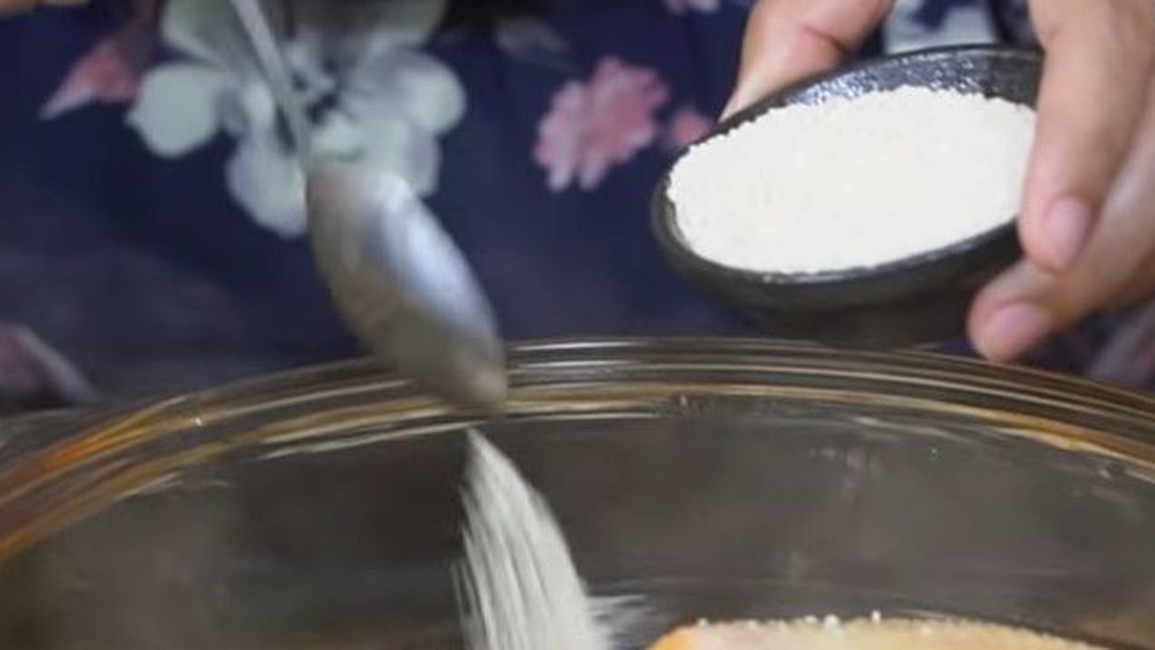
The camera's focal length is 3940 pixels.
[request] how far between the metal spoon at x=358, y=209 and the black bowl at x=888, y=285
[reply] 99 millimeters
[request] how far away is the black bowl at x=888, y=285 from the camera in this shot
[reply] 701 millimeters
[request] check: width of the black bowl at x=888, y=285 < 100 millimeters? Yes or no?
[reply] yes
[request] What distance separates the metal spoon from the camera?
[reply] 718 millimeters
